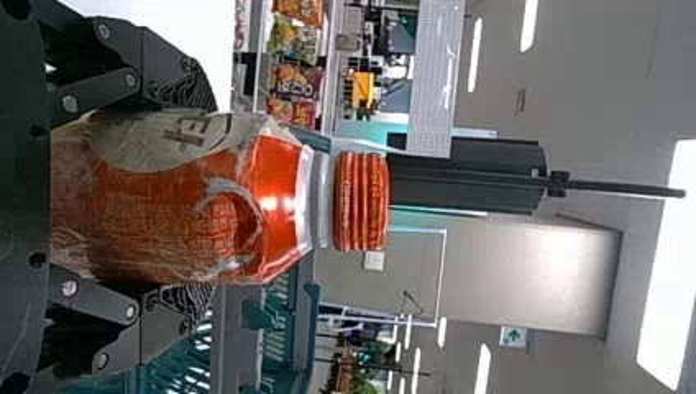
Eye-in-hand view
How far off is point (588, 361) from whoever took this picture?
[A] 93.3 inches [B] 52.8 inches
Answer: [A] 93.3 inches
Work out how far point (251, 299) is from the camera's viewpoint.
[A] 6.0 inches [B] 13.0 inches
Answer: [B] 13.0 inches
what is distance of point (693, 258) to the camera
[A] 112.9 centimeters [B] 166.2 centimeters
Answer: [B] 166.2 centimeters
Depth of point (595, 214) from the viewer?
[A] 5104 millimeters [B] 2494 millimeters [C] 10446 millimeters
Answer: [B] 2494 millimeters
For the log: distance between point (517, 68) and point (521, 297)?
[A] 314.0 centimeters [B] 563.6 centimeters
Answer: [A] 314.0 centimeters
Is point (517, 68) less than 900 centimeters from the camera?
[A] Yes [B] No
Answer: [A] Yes
